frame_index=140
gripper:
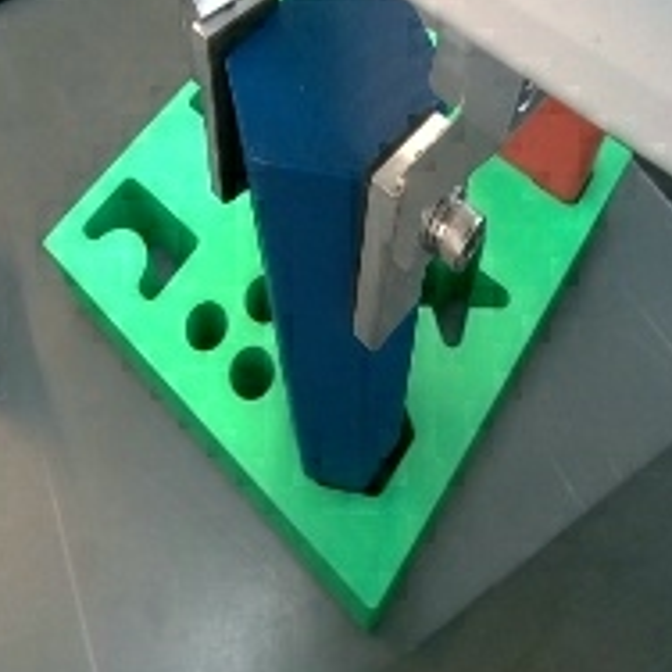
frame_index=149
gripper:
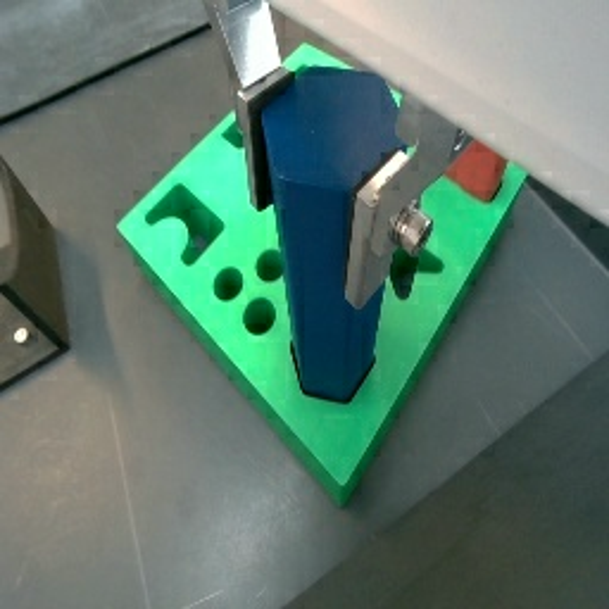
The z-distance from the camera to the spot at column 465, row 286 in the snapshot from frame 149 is 26.0 centimeters.
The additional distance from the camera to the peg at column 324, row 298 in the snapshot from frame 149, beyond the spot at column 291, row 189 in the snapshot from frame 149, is 3.6 centimeters.
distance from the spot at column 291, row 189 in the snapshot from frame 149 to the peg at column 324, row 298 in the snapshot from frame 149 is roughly 4.7 centimeters
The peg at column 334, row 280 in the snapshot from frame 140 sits 14.1 centimeters from the camera.
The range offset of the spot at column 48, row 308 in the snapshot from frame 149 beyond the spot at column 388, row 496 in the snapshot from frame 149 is 4.8 centimeters.
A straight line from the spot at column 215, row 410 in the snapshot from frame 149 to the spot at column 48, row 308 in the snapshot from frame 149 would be 14.7 centimeters long.
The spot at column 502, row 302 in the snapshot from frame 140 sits 28.8 centimeters from the camera.
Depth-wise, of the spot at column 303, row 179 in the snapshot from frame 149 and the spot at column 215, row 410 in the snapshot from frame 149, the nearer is the spot at column 303, row 179 in the snapshot from frame 149.
